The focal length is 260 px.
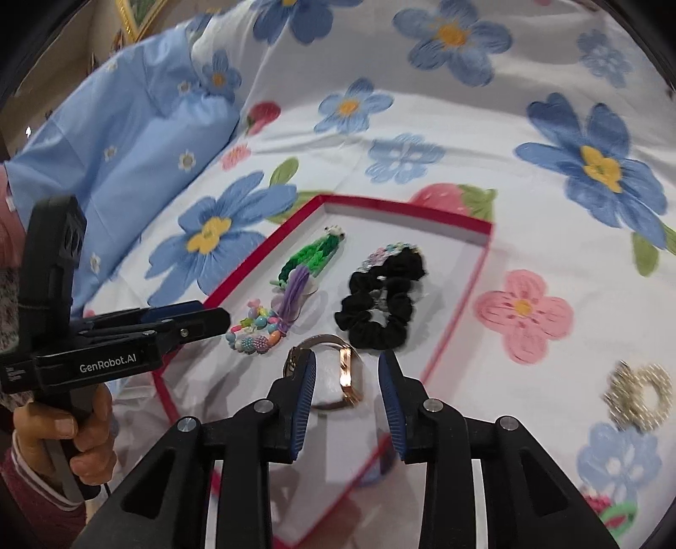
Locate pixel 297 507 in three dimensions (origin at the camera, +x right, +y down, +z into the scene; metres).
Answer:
(-0.029, 0.138, 0.121)

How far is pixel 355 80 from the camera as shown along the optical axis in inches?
13.91

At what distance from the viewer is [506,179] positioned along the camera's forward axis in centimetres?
23.5

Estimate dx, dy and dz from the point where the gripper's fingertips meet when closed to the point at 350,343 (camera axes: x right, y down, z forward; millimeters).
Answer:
(4, 1, 53)

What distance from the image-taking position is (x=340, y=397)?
0.540ft

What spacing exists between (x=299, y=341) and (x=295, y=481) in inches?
4.38

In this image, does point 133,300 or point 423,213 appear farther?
point 133,300

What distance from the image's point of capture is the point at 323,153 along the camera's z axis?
1.238 ft

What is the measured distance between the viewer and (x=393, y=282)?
0.180m

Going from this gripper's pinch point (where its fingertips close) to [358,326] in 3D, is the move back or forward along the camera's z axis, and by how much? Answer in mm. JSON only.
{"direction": "forward", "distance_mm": 53}

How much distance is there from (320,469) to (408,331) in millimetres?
115

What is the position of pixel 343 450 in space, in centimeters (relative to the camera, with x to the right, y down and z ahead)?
(0.0, 10.1, 14.2)

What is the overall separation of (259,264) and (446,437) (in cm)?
25.2

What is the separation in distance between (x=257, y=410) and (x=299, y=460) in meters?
0.099

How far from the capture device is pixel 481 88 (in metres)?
0.260

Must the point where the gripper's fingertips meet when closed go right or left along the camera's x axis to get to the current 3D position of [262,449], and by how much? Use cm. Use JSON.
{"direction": "left", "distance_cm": 2.5}

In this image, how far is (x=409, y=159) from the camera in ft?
1.033

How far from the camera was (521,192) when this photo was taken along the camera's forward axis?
0.220m

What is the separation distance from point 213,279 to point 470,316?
271mm

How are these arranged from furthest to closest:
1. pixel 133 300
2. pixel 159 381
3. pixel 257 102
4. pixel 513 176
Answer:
pixel 257 102
pixel 133 300
pixel 513 176
pixel 159 381

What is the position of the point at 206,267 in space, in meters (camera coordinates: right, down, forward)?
(-0.179, -0.030, 0.307)

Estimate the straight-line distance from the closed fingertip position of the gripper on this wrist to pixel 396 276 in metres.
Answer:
0.080

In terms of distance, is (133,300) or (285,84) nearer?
(133,300)

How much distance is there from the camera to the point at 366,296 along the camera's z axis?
0.632 ft

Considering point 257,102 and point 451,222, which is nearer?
point 451,222

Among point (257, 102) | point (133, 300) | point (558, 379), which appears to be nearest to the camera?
point (558, 379)

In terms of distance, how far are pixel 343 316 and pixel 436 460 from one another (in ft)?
0.454
